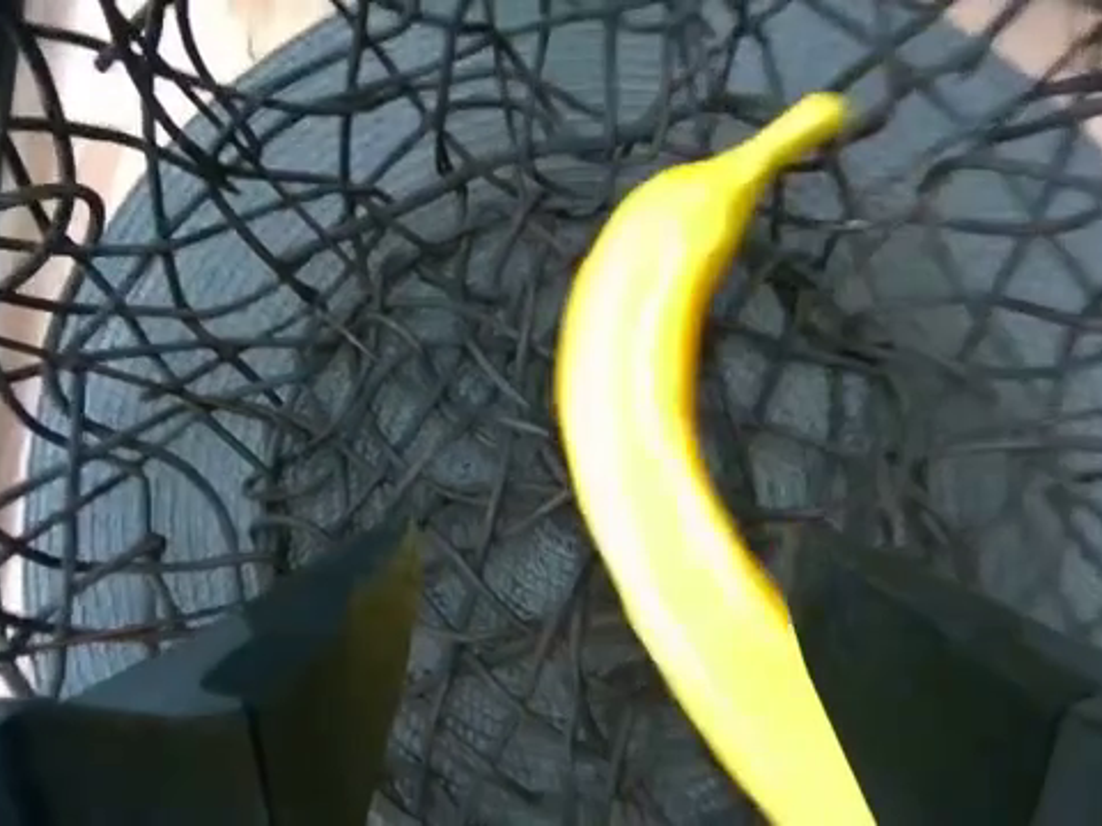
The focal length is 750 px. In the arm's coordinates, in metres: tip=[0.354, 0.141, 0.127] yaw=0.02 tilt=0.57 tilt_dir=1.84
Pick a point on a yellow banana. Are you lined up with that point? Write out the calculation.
Yellow banana: at (701, 597)
Spot straight below the gripper: (625, 557)
Error right in the picture ≈ 0.017 m
Error up in the picture ≈ -0.009 m
Picture right, in the arm's axes = (cos(yaw), sin(yaw)) = (cos(0.02), sin(0.02)) = (1.000, 0.020)
Picture up, in the arm's axes = (-sin(yaw), cos(yaw)) = (-0.020, 1.000)
Move = error right * picture right + error up * picture up = 0.017 * (1.000, 0.020) + (-0.009) * (-0.020, 1.000) = (0.017, -0.009) m
New position = tip + move = (0.354, 0.141) + (0.017, -0.009) = (0.371, 0.132) m
Distance to move = sqrt(0.017^2 + (-0.009)^2) = 0.019 m
Lined up (within 0.02 m)? 0.019 < 0.02, so yes
